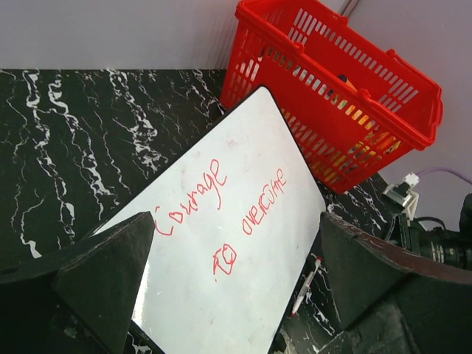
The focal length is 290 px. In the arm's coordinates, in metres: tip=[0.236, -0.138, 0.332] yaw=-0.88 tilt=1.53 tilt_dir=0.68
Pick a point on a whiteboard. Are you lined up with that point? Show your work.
Whiteboard: at (237, 206)
Going straight down, the gripper lands at: (165, 308)
Offset right in the picture: about 0.076 m
Offset up in the picture: about 0.142 m
Picture right, in the arm's axes = (cos(yaw), sin(yaw)) = (cos(-0.88), sin(-0.88)) = (0.637, -0.771)
Picture up, in the arm's axes = (-sin(yaw), cos(yaw)) = (0.771, 0.637)
Move = offset right * picture right + offset up * picture up = 0.076 * (0.637, -0.771) + 0.142 * (0.771, 0.637) = (0.158, 0.032) m
Target = tip + move = (0.236, -0.138) + (0.158, 0.032) = (0.394, -0.106) m
Length of the move = sqrt(0.158^2 + 0.032^2) = 0.161 m
Lined up (within 0.02 m)? 0.161 >= 0.02, so no
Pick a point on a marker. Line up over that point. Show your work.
Marker: at (305, 287)
Going straight down, the gripper lands at: (165, 308)
Offset right in the picture: about 0.255 m
Offset up in the picture: about 0.089 m
Picture right, in the arm's axes = (cos(yaw), sin(yaw)) = (cos(-0.88), sin(-0.88)) = (0.637, -0.771)
Picture up, in the arm's axes = (-sin(yaw), cos(yaw)) = (0.771, 0.637)
Move = offset right * picture right + offset up * picture up = 0.255 * (0.637, -0.771) + 0.089 * (0.771, 0.637) = (0.231, -0.140) m
Target = tip + move = (0.236, -0.138) + (0.231, -0.140) = (0.467, -0.278) m
Length of the move = sqrt(0.231^2 + (-0.140)^2) = 0.270 m
Lined up to begin with (within 0.02 m)? 0.270 >= 0.02, so no
